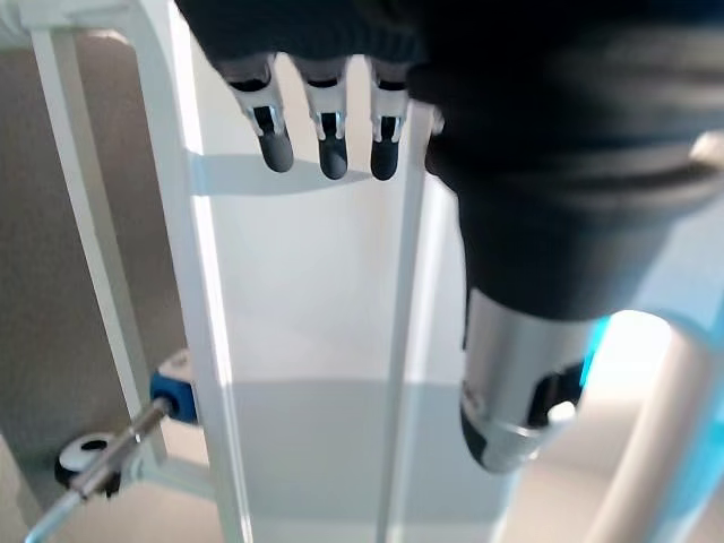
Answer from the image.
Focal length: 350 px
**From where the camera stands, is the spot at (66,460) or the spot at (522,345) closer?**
the spot at (522,345)

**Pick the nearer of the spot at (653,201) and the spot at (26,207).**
Closer: the spot at (653,201)

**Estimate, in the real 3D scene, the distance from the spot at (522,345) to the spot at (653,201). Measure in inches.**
It's about 1.1 inches.

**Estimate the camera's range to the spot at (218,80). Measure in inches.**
6.5 inches.

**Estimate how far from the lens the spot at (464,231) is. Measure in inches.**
Roughly 2.5 inches from the viewpoint.

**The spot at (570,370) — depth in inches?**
Estimated at 2.5 inches.

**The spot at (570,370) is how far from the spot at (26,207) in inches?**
The distance is about 25.1 inches.

